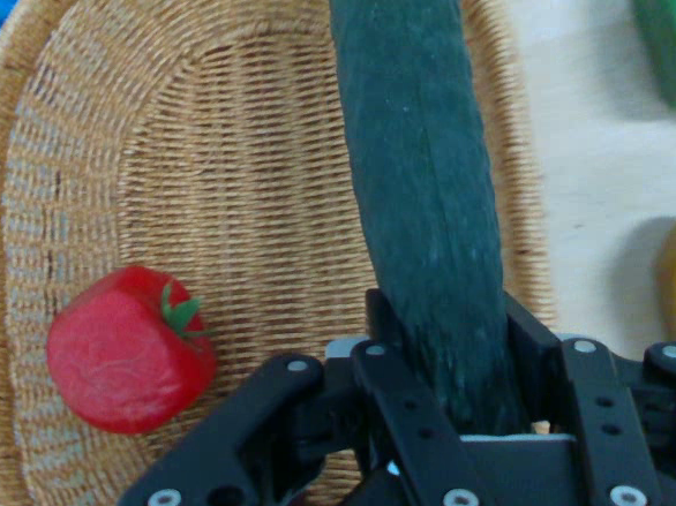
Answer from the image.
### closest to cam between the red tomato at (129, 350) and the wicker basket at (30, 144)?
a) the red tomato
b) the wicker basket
a

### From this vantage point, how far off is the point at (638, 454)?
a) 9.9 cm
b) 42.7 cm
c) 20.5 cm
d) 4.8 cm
a

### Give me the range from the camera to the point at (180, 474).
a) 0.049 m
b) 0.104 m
b

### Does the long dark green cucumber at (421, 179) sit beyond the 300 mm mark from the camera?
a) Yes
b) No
b

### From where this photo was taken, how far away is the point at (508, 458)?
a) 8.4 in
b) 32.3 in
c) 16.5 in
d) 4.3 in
d

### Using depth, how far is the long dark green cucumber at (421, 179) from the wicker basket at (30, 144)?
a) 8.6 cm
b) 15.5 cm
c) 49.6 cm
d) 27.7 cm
d

